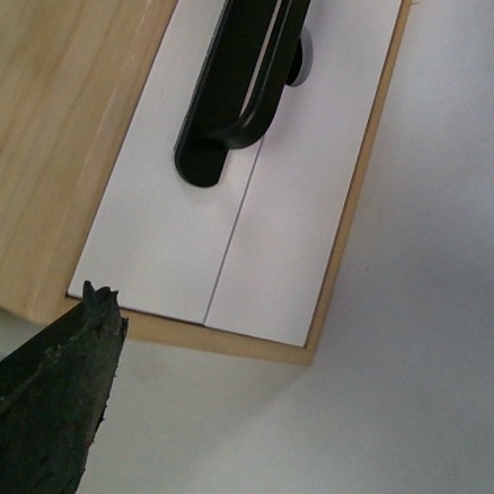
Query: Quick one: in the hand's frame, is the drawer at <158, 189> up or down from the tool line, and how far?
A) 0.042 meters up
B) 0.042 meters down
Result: B
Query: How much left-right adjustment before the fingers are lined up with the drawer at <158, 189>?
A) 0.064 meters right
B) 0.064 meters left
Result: B
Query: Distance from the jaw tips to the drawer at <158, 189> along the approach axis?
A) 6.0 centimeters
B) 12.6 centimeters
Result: B
